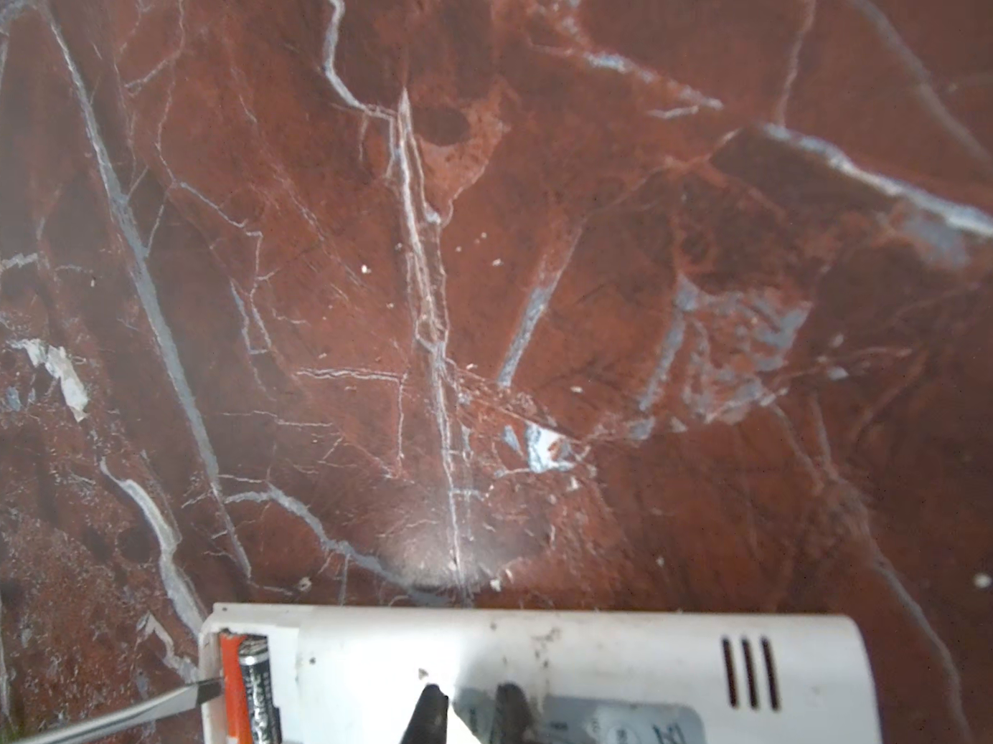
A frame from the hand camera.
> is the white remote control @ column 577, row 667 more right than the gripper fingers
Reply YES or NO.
YES
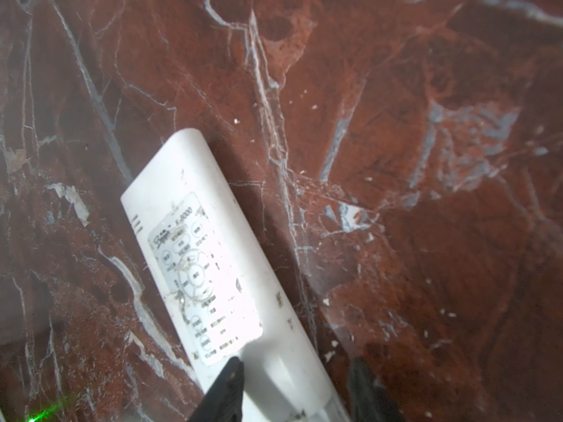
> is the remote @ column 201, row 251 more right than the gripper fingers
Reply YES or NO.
NO
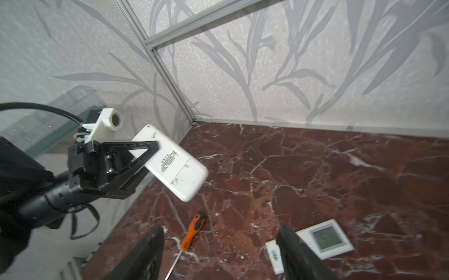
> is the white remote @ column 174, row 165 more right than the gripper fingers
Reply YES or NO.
NO
